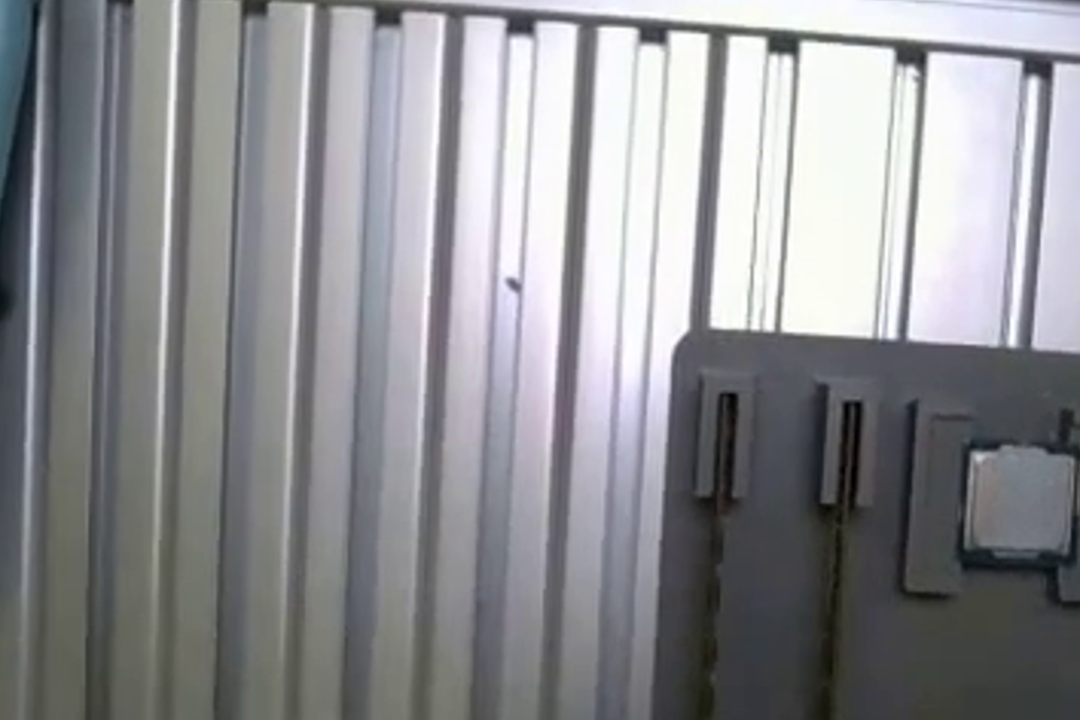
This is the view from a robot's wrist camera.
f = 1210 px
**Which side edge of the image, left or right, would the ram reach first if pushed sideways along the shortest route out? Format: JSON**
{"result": "right"}

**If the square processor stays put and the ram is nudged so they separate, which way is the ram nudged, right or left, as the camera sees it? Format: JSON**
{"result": "left"}

